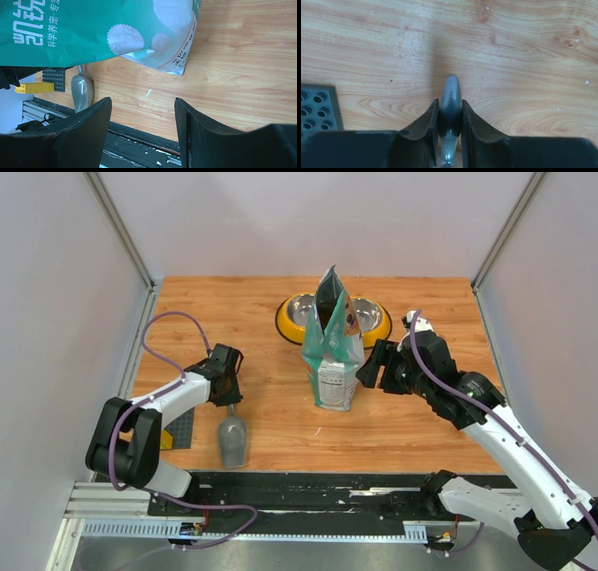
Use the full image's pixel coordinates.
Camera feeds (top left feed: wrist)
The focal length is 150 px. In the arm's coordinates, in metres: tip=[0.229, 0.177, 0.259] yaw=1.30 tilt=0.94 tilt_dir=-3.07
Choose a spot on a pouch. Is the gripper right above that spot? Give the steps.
Pouch: pixel (87, 31)
Where the gripper would land: (187, 89)
Error right in the image ≈ -0.047 m
Error up in the image ≈ 0.069 m
Image right, in the arm's axes = (cos(yaw), sin(yaw)) = (cos(1.30), sin(1.30)) = (0.267, 0.964)
Image up, in the arm's axes = (-sin(yaw), cos(yaw)) = (-0.964, 0.267)
Move = error right × image right + error up × image up = -0.047 × (0.267, 0.964) + 0.069 × (-0.964, 0.267) = (-0.079, -0.027) m
Goal = tip + move = (0.229, 0.177) + (-0.079, -0.027) = (0.150, 0.150) m
Distance to move = √((-0.079)² + (-0.027)²) = 0.083 m
Lined up (within 0.02 m)? 0.083 ≥ 0.02, so no
